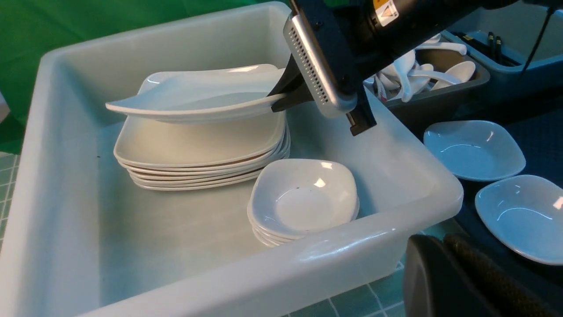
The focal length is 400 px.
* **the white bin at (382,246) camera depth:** 0.345 m
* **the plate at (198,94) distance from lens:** 0.654 m
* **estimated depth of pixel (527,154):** 0.589 m
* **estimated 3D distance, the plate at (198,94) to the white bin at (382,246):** 0.425 m
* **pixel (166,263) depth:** 0.494 m
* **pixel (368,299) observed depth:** 0.446 m
